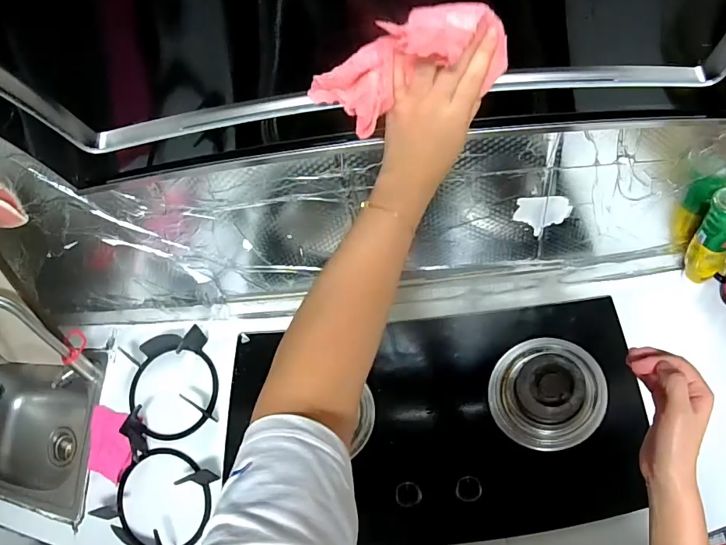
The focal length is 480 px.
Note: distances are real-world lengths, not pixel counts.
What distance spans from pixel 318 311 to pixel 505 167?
1.398ft

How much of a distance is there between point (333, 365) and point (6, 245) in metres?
0.868

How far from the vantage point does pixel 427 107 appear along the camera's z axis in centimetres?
39.4

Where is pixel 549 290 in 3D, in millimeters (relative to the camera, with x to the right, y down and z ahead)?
(355, 37, 871)

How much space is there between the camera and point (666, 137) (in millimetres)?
602

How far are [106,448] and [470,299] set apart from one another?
78.3cm

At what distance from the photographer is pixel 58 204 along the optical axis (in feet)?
2.357

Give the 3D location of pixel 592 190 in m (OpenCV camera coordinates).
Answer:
(0.365, -0.128, 0.693)

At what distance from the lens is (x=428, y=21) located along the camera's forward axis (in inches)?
12.27

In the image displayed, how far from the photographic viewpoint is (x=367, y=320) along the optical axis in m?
0.383

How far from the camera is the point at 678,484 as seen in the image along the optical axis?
0.314 m

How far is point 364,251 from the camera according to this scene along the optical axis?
0.397 meters

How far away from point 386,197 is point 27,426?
1.245 metres

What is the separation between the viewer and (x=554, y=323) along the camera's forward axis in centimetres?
104.1

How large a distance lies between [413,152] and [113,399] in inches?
33.02

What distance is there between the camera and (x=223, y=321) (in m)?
0.980

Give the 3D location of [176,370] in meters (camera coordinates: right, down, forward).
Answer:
(-0.381, 0.202, 0.909)
